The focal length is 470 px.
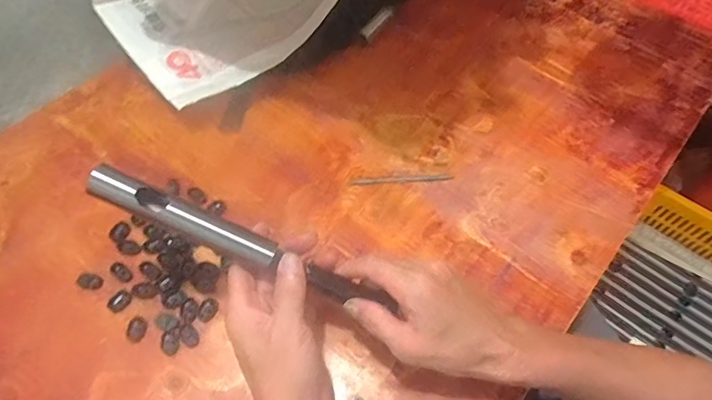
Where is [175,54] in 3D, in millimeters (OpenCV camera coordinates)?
(-203, -163, 548)

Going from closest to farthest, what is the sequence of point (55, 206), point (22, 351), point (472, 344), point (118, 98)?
point (472, 344) → point (22, 351) → point (55, 206) → point (118, 98)

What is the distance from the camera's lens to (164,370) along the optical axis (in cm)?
39.8

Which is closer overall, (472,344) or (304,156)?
(472,344)

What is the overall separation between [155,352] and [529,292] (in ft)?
1.131

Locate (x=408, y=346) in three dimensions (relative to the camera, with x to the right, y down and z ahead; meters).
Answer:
(0.038, 0.106, 0.332)

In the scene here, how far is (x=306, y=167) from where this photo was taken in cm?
51.9

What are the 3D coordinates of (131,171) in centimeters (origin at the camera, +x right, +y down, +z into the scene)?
(-24.0, -2.9, 51.6)

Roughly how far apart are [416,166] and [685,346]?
67.3 centimetres

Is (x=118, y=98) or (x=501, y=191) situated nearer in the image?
(x=501, y=191)

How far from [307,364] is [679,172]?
1038mm

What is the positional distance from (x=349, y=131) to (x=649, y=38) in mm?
439

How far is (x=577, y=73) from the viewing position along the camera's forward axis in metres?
0.606

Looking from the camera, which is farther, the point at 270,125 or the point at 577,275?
the point at 270,125

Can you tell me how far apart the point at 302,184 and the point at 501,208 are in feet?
0.702

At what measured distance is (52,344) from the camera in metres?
0.414

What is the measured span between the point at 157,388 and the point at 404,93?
0.416 meters

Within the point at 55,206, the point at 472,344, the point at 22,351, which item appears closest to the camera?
the point at 472,344

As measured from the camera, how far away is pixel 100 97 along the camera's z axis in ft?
1.873

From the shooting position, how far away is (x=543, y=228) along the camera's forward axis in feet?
1.586

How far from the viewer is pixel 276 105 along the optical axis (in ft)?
1.861

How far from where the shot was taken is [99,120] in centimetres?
55.3

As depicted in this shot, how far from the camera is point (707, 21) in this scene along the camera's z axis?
0.426 meters
